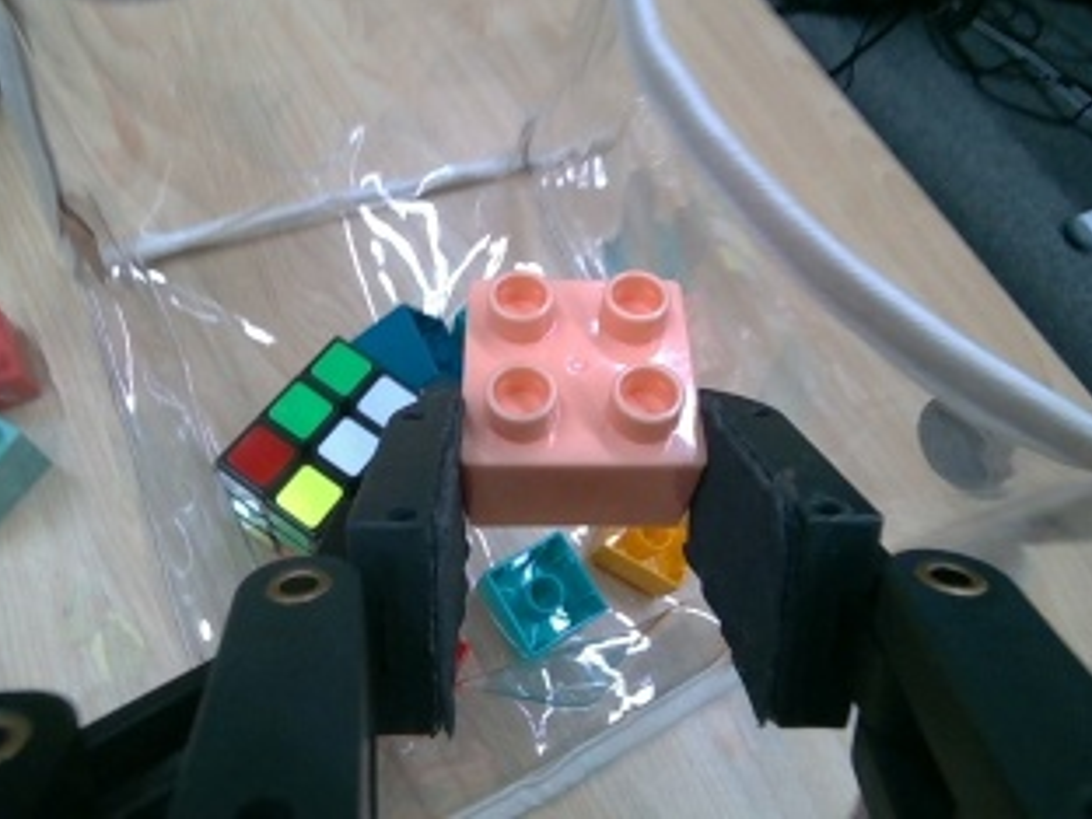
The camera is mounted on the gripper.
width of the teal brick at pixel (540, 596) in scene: 3.4cm
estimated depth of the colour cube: 22.5cm
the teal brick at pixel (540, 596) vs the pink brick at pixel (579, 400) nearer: the pink brick
